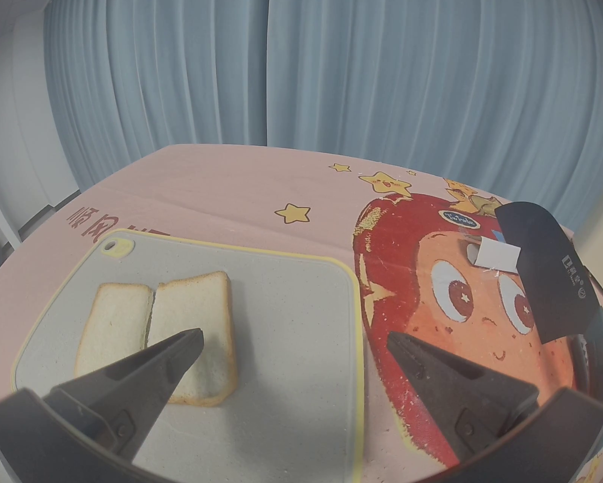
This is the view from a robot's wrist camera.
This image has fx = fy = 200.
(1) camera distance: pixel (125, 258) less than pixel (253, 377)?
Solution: no
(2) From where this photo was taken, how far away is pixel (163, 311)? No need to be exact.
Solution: about 0.10 m
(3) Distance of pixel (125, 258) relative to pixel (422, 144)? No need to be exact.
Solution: about 0.94 m
